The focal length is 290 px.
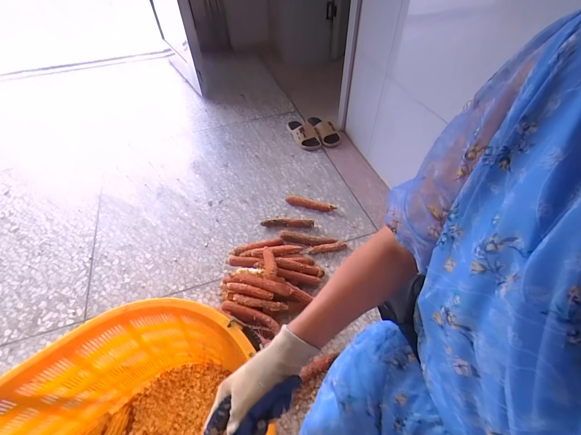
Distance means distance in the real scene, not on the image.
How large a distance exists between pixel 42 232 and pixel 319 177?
46.77 inches

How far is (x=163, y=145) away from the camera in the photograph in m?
1.610

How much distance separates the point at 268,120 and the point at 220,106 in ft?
1.207

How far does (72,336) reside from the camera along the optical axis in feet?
1.870

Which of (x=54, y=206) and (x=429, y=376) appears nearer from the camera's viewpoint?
(x=429, y=376)

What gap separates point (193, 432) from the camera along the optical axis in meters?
0.659

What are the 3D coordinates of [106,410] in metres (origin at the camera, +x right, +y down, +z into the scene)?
(-0.456, 0.480, 0.717)

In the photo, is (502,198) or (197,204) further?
(197,204)

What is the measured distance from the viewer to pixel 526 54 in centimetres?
19.3

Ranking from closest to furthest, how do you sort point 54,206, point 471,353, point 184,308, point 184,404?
1. point 471,353
2. point 184,308
3. point 184,404
4. point 54,206

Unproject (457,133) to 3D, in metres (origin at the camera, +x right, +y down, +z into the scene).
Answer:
(0.137, -0.069, 0.236)

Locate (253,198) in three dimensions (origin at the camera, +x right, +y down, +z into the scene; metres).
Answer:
(-0.161, -0.082, 1.279)

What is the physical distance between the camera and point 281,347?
0.354 meters

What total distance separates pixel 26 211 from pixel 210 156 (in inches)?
32.88

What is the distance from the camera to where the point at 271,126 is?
1687mm

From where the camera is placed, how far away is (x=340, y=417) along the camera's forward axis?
1.218 ft

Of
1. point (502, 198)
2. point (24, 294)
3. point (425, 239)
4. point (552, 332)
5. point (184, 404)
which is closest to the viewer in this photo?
point (552, 332)

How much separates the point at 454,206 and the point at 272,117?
5.373 feet

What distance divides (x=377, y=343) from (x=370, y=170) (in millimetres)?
1051

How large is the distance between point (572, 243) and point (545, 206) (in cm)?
2.4

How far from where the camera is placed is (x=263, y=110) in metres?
1.810

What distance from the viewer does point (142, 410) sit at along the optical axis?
2.395ft

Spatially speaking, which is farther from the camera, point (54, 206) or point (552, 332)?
point (54, 206)
